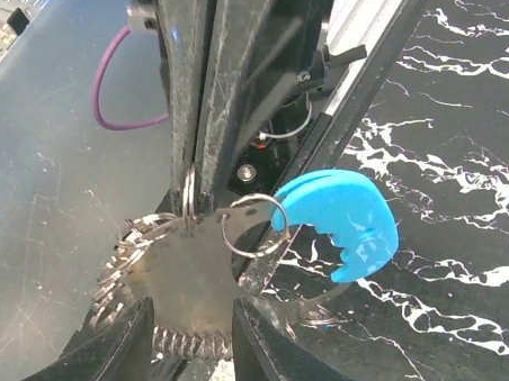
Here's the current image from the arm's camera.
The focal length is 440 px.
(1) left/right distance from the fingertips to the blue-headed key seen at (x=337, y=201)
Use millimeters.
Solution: 50 to the right
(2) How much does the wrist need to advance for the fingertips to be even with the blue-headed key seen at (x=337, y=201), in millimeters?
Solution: 30
